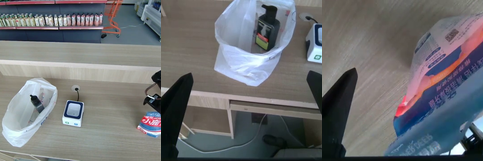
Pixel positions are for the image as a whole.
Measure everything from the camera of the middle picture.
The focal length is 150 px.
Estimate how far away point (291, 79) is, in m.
0.42
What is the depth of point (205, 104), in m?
0.51
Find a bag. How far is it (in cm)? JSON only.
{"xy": [244, 62], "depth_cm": 34.9}
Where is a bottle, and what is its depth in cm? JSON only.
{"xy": [266, 29], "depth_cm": 41.7}
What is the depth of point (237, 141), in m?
0.97
